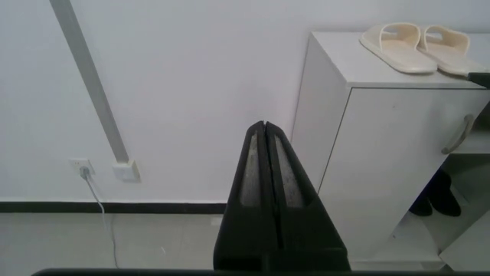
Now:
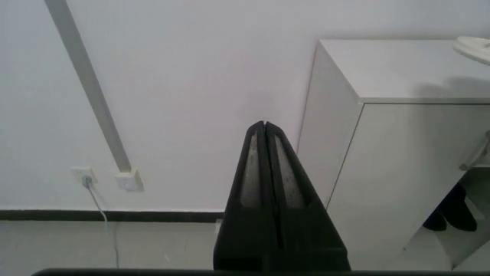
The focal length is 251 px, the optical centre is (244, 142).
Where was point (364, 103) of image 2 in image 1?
[352, 88]
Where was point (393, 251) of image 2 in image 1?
[383, 236]
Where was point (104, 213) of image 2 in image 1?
[102, 205]
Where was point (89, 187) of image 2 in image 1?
[86, 178]
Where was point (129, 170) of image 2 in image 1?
[127, 161]
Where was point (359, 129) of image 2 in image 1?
[348, 113]
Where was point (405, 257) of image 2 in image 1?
[394, 244]
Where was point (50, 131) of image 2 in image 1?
[48, 122]
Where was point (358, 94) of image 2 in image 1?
[346, 79]
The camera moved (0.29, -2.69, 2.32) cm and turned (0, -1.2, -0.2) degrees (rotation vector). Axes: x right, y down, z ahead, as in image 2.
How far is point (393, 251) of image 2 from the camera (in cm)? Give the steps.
In image 1: (383, 236)
Lens distortion: small
Corrected for the turn = (383, 236) rotated by (0, 1.2, 0.2) degrees = (390, 238)
Disparity in y = 238 − 251 = -13 px
Pixels from centre = 238 − 142 = 96 px
Depth = (focal length × move down − pixels from centre × move ahead) / disparity = (251 × (-2.69) − 96 × 2.32) / (-13) = (-675.19 − 222.72) / (-13) = -897.91 / (-13) = 69.1 cm
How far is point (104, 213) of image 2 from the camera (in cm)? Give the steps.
In image 1: (102, 205)
Lens distortion: small
Corrected for the turn = (102, 205) rotated by (0, 1.2, 0.2) degrees = (109, 204)
Disparity in y = 204 − 213 = -9 px, too small to triangulate
Depth by eye ≈ 89.1 cm
